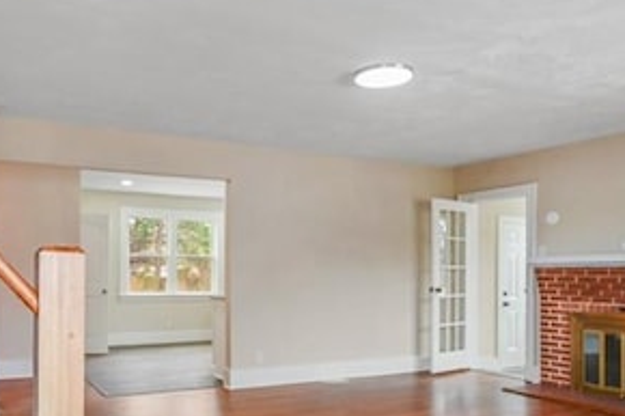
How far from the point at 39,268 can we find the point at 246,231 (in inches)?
166

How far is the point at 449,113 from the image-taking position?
4.51 metres

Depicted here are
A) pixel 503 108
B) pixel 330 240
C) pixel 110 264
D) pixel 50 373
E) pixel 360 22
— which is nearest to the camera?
pixel 50 373

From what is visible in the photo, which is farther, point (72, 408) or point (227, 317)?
point (227, 317)

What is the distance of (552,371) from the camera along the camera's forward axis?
5567mm

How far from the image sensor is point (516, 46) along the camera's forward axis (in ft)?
10.7

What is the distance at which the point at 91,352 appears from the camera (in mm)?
6701

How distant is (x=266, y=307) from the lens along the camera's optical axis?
5.35 m

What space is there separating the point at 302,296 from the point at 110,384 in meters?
2.06

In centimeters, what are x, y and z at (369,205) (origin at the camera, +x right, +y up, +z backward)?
(55, -1, -618)

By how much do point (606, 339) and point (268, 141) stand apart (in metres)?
3.42

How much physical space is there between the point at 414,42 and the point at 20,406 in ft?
12.1

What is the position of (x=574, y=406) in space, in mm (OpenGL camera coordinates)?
(2037, -1612, -4737)

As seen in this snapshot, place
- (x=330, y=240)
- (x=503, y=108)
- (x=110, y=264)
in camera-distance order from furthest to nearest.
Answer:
(x=110, y=264) > (x=330, y=240) > (x=503, y=108)

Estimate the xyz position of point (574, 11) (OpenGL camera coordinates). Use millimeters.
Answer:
(1164, 882, -2892)

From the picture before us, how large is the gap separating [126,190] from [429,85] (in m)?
5.29

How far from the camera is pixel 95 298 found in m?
7.15

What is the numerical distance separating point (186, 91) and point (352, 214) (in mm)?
2731

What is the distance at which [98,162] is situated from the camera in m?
4.58

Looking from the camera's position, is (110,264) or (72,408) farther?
(110,264)

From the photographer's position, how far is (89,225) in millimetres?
7564

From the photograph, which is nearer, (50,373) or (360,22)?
(50,373)

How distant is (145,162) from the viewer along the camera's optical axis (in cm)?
481
